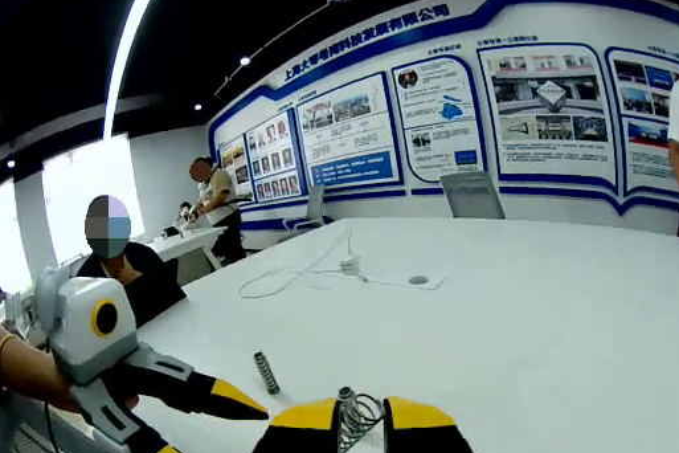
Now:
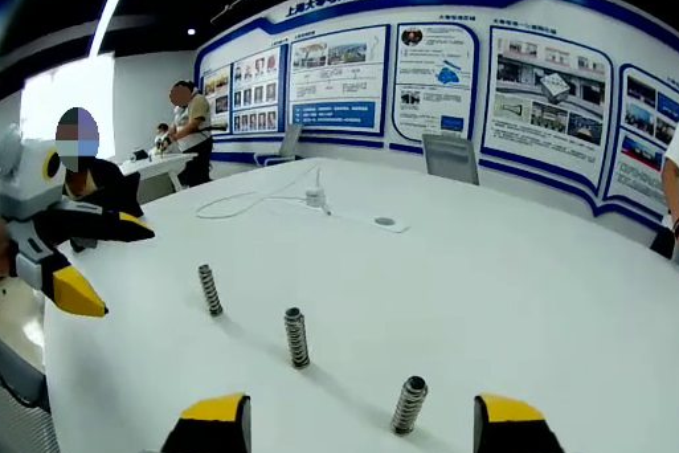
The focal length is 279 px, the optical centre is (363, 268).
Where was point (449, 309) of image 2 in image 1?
[488, 359]
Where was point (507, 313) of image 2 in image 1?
[543, 351]
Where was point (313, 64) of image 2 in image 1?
[321, 123]
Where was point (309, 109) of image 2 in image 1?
[327, 168]
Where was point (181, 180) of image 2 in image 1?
[216, 253]
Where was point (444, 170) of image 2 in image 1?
[468, 208]
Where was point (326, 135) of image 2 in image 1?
[349, 192]
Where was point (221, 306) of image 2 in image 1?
[278, 386]
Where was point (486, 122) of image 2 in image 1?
[497, 148]
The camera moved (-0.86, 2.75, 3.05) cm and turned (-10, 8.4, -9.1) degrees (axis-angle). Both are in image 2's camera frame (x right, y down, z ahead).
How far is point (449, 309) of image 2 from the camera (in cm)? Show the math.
Match in image 1: (488, 359)
Lens distortion: too large to triangulate
Estimated depth ≈ 30.7 cm
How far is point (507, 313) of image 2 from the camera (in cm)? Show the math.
Match in image 1: (543, 351)
Lens distortion: too large to triangulate
Estimated depth ≈ 30.2 cm
